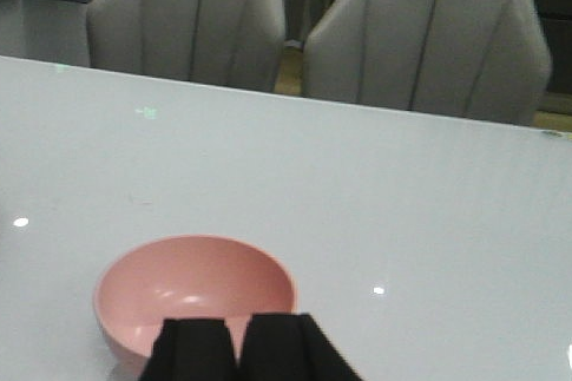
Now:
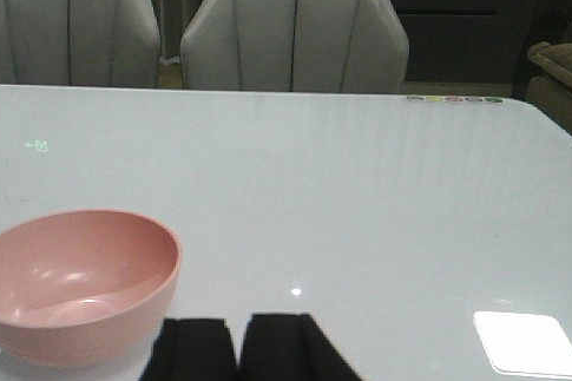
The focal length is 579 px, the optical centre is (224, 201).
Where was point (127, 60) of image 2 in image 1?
[250, 54]
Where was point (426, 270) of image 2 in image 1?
[547, 347]
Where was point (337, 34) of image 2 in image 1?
[473, 48]
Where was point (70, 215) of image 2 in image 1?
[192, 240]
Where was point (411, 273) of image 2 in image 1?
[529, 347]
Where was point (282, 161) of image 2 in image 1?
[400, 193]
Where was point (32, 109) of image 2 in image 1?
[158, 104]
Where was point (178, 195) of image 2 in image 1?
[291, 219]
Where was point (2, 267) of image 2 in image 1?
[128, 285]
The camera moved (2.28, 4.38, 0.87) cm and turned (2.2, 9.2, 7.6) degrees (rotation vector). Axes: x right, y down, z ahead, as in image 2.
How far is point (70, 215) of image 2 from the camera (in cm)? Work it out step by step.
In image 1: (192, 240)
Lens distortion: small
With the camera's turn undone = (192, 240) rotated by (-2.2, -9.2, -7.6) degrees = (104, 274)
Parallax in y = 274 - 215 = 59 px
Pixels from centre = 274 - 201 = 73 px
Depth = (focal length * move down - pixels from centre * move ahead) / parallax = (579 * 4.38 - 73 * 0.87) / 59 = (2536.02 - 63.51) / 59 = 2472.51 / 59 = 41.9 cm
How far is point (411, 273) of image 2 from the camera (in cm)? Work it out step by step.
In image 1: (529, 347)
Lens distortion: small
With the camera's turn undone = (529, 347) rotated by (-2.2, -9.2, -7.6) degrees = (437, 326)
Parallax in y = 326 - 273 = 53 px
Pixels from centre = 326 - 201 = 125 px
Depth = (focal length * move down - pixels from centre * move ahead) / parallax = (579 * 4.38 - 125 * 0.87) / 53 = (2536.02 - 108.75) / 53 = 2427.27 / 53 = 45.8 cm
